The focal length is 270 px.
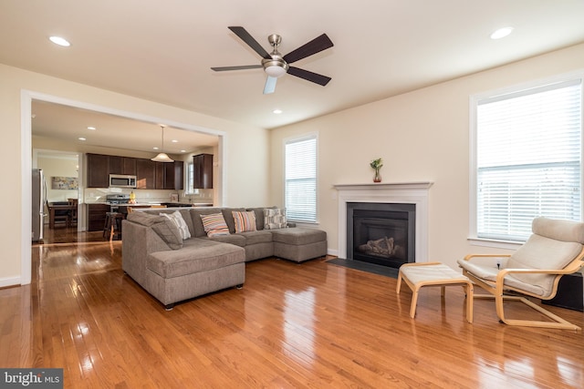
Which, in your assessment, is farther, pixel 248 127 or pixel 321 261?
pixel 248 127

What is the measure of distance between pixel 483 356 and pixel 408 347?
495 mm

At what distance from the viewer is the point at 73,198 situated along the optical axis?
1118 cm

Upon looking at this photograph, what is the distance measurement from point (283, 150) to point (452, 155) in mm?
3398

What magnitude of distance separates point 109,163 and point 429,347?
9.42 meters

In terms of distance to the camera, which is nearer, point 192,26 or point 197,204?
point 192,26

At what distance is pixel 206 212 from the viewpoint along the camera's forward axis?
462cm

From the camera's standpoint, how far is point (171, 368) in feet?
5.81

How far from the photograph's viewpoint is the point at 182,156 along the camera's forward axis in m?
9.73

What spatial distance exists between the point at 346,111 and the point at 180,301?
13.0ft

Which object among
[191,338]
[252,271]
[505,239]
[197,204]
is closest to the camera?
[191,338]

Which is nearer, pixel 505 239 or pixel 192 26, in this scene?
pixel 192 26

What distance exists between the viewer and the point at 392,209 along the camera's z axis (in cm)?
424

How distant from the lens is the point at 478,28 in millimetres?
2467

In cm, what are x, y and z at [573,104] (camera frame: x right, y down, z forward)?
(297, -95, 283)

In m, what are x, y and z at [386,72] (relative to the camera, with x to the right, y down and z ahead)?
(1.19, -1.54, 3.37)

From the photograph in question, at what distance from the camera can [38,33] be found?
102 inches

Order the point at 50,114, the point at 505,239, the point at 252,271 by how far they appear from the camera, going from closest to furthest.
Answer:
the point at 505,239, the point at 252,271, the point at 50,114

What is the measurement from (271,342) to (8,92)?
4246 mm

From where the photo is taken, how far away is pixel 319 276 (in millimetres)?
3820

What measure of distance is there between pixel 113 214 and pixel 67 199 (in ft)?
21.5

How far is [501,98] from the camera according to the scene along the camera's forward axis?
3236mm

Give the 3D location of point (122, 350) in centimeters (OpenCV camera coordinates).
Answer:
(-124, 114, 196)
